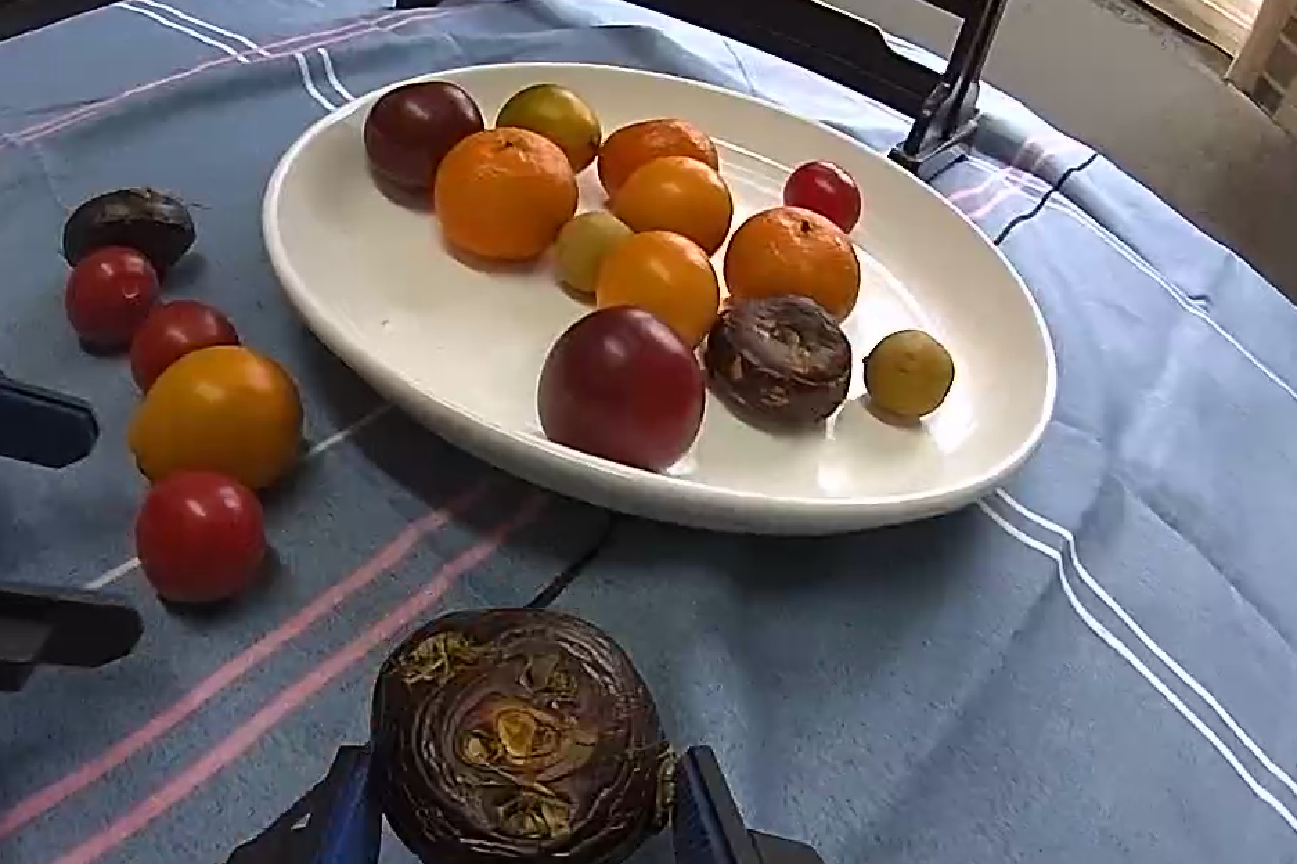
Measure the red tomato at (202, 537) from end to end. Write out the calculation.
Real span ≈ 2.8 cm
Opposite edges: (202, 472), (202, 609)
Span in the image = 609 − 472 = 137 px
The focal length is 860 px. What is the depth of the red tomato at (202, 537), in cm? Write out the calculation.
Distance = focal length × real span / span in the image = 860 × 2.8 / 137 = 17.6 cm
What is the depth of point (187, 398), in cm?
17.7
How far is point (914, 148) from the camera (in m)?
0.354
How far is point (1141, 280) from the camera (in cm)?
36.8
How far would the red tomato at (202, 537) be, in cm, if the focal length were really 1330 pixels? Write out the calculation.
Distance = focal length × real span / span in the image = 1330 × 2.8 / 137 = 27.2 cm
